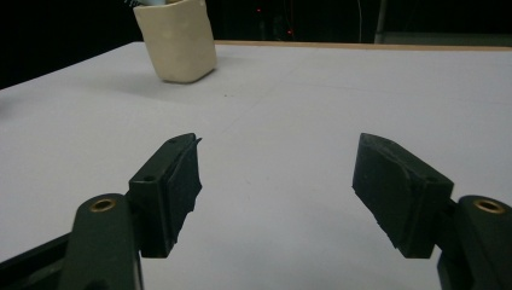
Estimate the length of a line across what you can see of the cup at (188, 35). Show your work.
Physical span ≈ 9.4 cm
Endpoints: (147, 45), (212, 30)
Span in pixels = √((212 − 147)² + (45 − 30)²) = 67 px
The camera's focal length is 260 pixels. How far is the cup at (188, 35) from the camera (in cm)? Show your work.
Distance from the camera = focal length × physical span / span in pixels = 260 × 9.4 / 67 = 36.5 cm
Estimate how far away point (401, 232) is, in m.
0.075
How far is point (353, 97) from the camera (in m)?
0.291
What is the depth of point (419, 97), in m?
0.274
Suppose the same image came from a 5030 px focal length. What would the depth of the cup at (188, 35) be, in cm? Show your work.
Distance from the camera = focal length × physical span / span in pixels = 5030 × 9.4 / 67 = 705.7 cm
